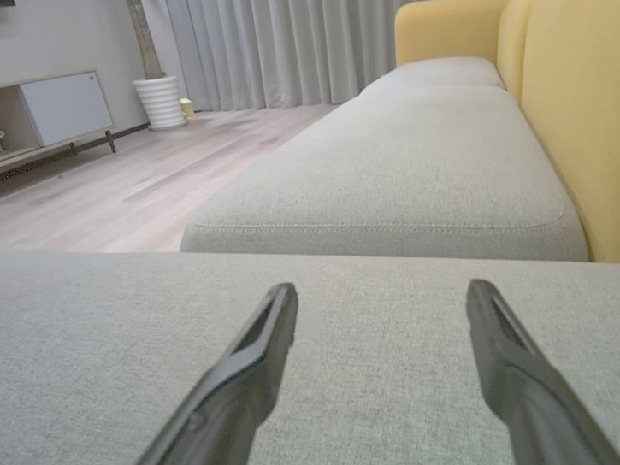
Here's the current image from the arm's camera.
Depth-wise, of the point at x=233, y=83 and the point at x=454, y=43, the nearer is the point at x=454, y=43.
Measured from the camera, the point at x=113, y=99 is 3.33 meters away.
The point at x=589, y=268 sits 0.31 meters from the camera.
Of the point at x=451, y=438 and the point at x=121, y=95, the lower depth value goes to the point at x=451, y=438.
